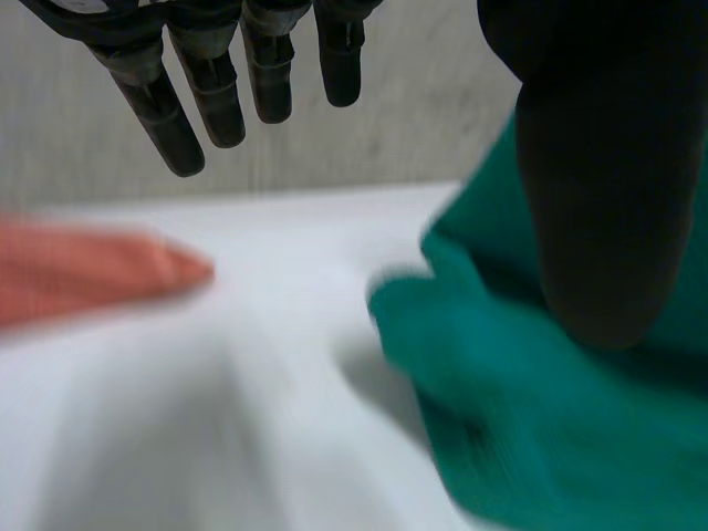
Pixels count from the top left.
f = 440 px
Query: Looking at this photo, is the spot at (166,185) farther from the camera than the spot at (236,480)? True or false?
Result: true
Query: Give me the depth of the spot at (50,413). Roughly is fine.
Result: approximately 222 millimeters
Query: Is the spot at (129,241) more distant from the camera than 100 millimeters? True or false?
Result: true
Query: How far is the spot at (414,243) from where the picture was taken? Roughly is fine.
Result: approximately 491 millimeters
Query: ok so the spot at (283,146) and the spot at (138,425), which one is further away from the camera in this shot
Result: the spot at (283,146)
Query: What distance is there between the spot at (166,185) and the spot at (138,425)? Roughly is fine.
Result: approximately 493 millimeters
